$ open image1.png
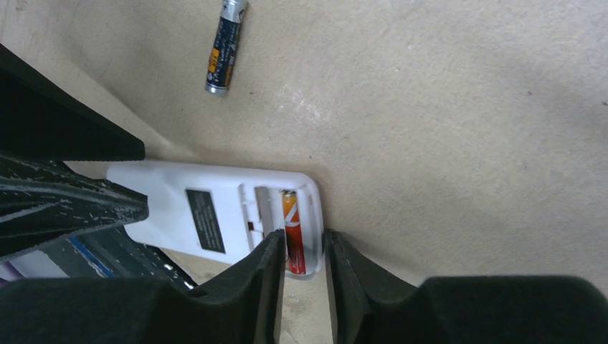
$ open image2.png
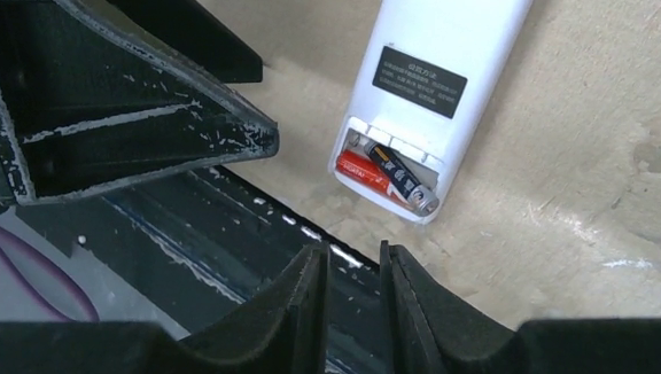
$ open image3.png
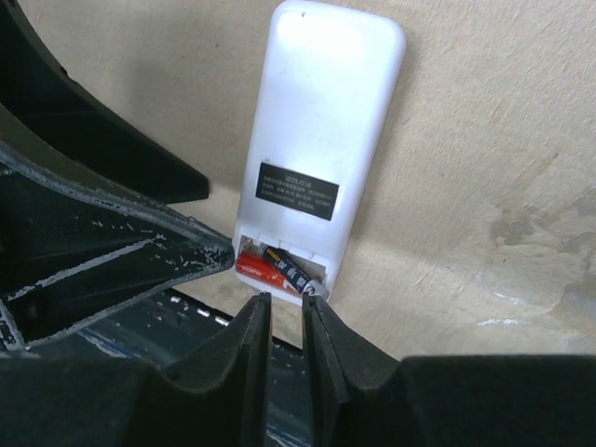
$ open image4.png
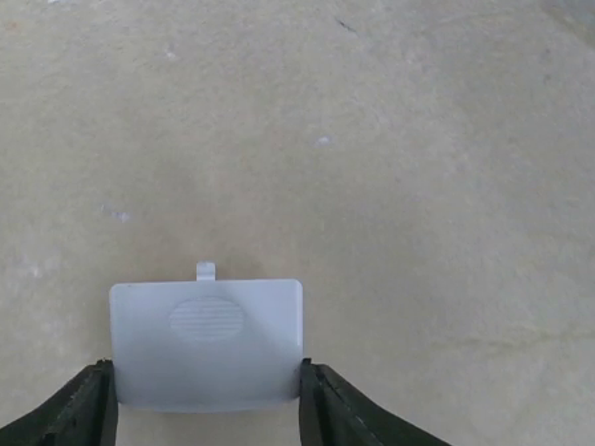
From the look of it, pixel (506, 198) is 17.2 cm from the camera.
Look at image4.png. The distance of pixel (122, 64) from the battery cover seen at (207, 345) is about 7.5 cm.
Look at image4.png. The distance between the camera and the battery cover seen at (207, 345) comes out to 14.2 cm.
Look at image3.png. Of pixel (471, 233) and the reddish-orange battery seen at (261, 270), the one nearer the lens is pixel (471, 233).
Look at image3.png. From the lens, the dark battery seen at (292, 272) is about 18.9 cm away.
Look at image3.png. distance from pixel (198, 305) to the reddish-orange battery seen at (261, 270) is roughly 6.5 cm
